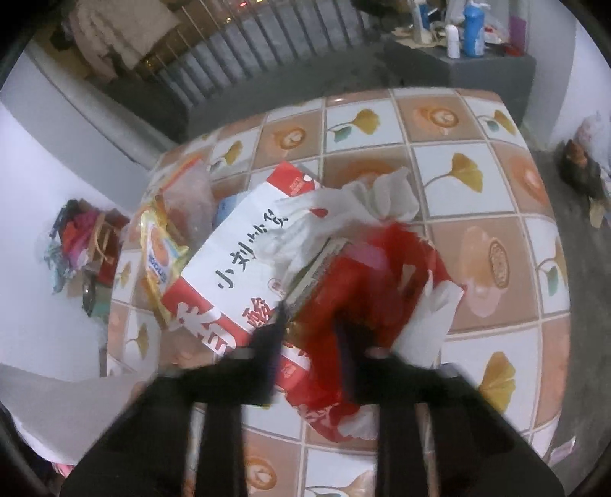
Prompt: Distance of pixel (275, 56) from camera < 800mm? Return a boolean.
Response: False

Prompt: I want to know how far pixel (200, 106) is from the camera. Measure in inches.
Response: About 68.6in

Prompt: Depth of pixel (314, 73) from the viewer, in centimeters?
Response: About 134.8cm

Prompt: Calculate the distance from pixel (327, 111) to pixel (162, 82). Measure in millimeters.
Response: About 2275mm

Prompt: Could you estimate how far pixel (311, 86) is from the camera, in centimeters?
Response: About 127.7cm

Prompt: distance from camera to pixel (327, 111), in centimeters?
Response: About 27.6cm

